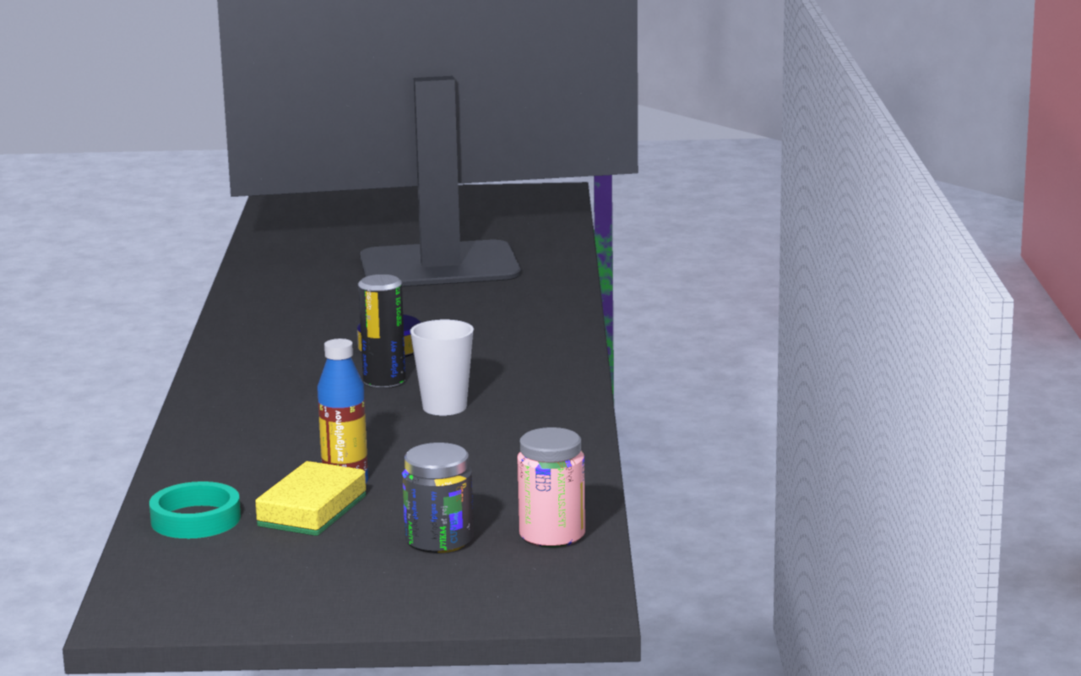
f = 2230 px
I want to know how far the point at column 404, row 374 is from the camera. Answer in meters. Format: JSON Answer: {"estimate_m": 2.76}
What depth would a depth sensor at the camera report for the point at column 633, row 324 in meters? Format: JSON Answer: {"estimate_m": 5.45}
what depth is the monitor at column 427, row 107 at
Answer in meters. Format: JSON Answer: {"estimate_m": 3.10}
What's the distance to the can at column 382, row 331 from the camera position in meters? Format: JSON Answer: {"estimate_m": 2.72}
Give the depth of the bottle at column 342, row 409 relative to the camera. Answer in meters. Format: JSON Answer: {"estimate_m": 2.43}
How far does the jar at column 551, row 487 sit from the monitor at column 427, row 107 in meters? Format: JSON Answer: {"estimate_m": 0.97}
Please identify which of the jar at column 551, row 487 and the point at column 305, row 396 is nearest the camera. Format: JSON Answer: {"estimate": "jar at column 551, row 487"}
